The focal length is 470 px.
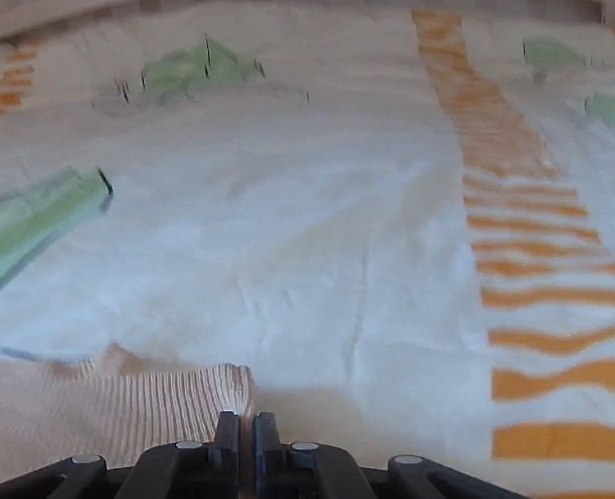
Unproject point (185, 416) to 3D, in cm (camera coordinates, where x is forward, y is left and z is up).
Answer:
(14.9, 4.1, -5.6)

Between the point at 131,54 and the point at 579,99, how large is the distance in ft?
2.473

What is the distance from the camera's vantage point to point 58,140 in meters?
0.546

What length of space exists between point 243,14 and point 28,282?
0.723m

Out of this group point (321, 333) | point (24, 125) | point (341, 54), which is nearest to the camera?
point (321, 333)

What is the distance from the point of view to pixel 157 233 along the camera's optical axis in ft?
0.943

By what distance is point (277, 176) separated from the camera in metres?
0.354

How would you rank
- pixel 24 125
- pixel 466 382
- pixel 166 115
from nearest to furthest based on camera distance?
pixel 466 382, pixel 166 115, pixel 24 125

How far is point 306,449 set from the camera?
95 millimetres

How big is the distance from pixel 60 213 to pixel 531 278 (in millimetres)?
330

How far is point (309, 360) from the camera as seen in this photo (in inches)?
7.54

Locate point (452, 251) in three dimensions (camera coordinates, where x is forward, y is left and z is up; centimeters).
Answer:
(26.2, -8.3, 0.1)

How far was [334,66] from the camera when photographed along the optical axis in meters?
0.694

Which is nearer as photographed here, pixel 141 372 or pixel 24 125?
pixel 141 372

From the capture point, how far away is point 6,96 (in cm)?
79.3

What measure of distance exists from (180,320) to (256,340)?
0.129 feet

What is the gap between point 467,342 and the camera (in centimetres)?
19.7

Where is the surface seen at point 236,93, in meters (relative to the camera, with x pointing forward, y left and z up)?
(0.606, 0.089, 0.210)

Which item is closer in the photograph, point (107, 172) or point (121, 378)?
point (121, 378)

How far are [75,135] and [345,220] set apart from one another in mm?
435

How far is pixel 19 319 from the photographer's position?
0.722ft

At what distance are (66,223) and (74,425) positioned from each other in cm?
21.0

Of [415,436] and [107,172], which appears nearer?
[415,436]
